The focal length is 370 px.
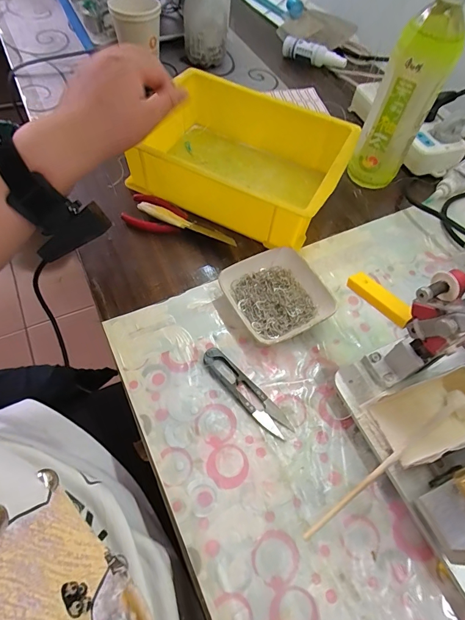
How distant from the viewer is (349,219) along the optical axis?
47.6cm

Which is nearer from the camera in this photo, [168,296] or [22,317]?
[168,296]

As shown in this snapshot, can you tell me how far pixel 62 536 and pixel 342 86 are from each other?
759 mm

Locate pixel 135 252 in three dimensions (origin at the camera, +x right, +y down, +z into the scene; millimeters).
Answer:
(-110, -65, 416)

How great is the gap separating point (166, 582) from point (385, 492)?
184 millimetres

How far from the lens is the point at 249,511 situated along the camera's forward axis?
28.7 centimetres

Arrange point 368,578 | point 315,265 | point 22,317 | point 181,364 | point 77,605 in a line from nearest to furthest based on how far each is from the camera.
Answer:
point 77,605, point 368,578, point 181,364, point 315,265, point 22,317

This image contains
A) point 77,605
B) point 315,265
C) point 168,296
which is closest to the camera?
point 77,605

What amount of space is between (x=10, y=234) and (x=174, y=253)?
16.0 centimetres

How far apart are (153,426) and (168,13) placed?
725 millimetres

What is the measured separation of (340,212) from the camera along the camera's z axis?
480 mm

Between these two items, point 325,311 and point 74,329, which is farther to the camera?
point 74,329

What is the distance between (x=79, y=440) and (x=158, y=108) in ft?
1.073

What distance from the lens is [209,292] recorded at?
392 mm

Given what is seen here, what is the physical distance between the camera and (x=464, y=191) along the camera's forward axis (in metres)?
0.497

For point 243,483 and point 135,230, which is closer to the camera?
point 243,483

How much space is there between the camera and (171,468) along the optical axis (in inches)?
11.78

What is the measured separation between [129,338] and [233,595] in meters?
0.223

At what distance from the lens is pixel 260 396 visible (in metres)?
0.333

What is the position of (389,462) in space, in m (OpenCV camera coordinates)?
(0.120, 0.117, 0.284)

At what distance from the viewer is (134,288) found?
0.386 m

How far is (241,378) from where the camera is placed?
339mm

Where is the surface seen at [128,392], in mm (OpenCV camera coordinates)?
(-94, 74, 333)
